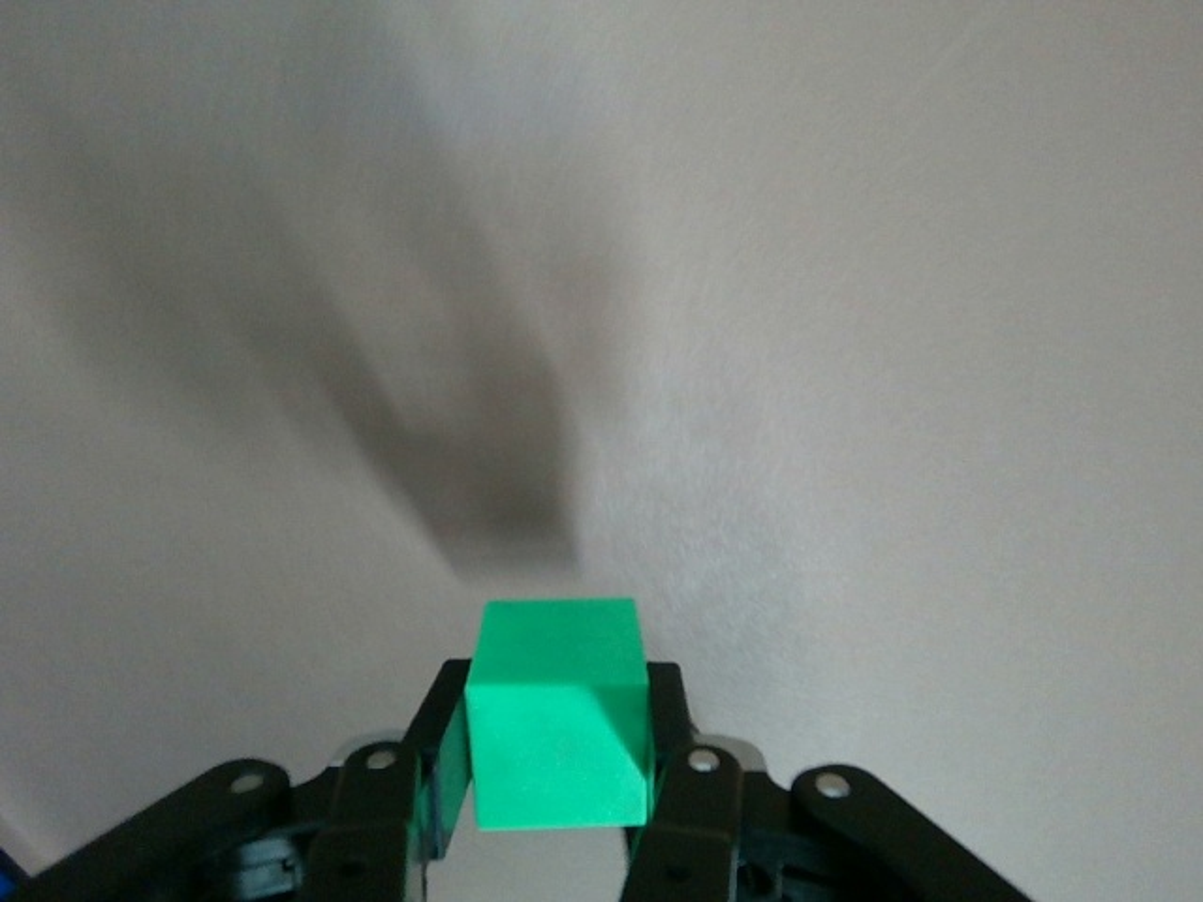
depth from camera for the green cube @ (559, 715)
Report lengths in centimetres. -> I'd estimate 13.8 centimetres.
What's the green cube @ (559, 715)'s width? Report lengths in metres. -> About 0.034 metres across.
